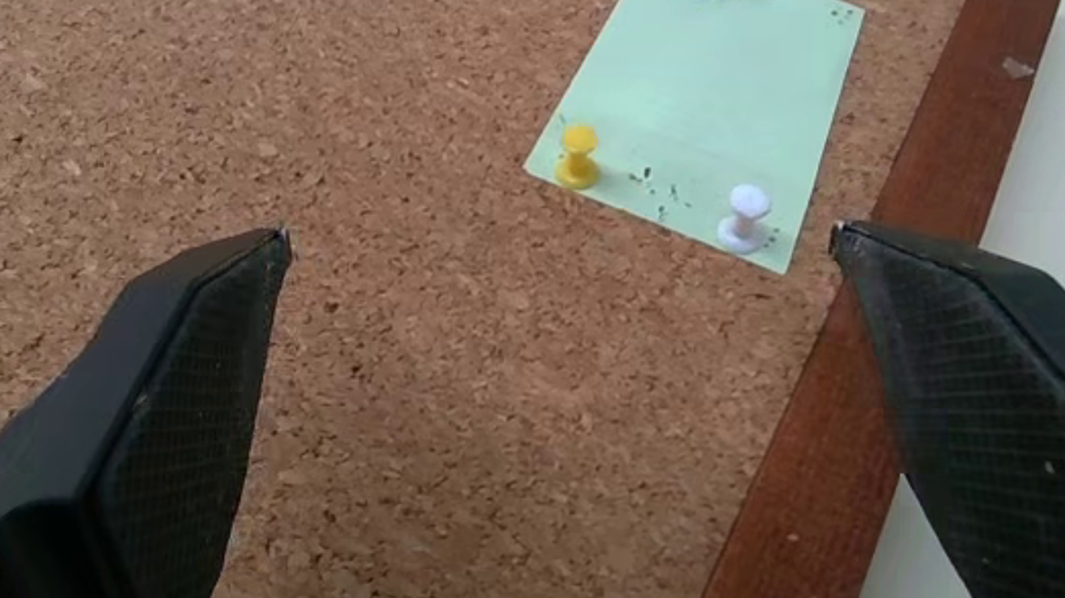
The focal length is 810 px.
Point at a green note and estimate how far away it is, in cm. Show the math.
Pixel: (706, 105)
Opposite edges: (590, 49), (825, 143)
Size in pixels = √((825 − 590)² + (143 − 49)²) = 253 px
Real size ≈ 5.1 cm
Distance from the camera = focal length × real size ÷ size in pixels = 810 × 5.1 ÷ 253 = 16.3 cm
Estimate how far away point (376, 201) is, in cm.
14.7
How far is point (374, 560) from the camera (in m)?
0.112
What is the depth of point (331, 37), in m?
0.171
